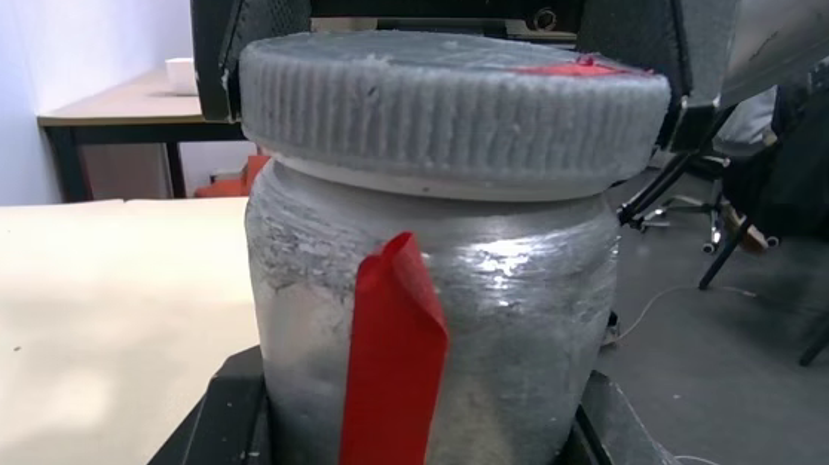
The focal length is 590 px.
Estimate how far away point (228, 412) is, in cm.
7.2
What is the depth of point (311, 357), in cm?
6.4
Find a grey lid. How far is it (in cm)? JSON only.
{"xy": [595, 129], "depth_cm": 5.6}
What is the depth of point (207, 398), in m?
0.074
